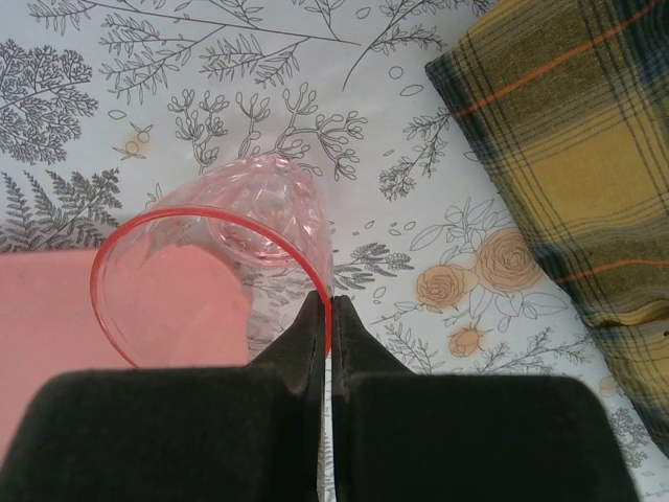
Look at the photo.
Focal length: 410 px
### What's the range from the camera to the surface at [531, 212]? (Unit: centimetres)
It's roughly 19.1 centimetres from the lens.

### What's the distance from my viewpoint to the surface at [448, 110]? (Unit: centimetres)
I'd estimate 20.1 centimetres.

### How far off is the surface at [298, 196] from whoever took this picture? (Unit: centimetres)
21.7 centimetres or so.

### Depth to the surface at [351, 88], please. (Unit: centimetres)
The camera is 20.1 centimetres from the surface at [351, 88].

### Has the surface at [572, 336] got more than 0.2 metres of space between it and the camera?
yes

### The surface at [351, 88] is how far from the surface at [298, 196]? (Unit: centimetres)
Somewhere around 6.0 centimetres.

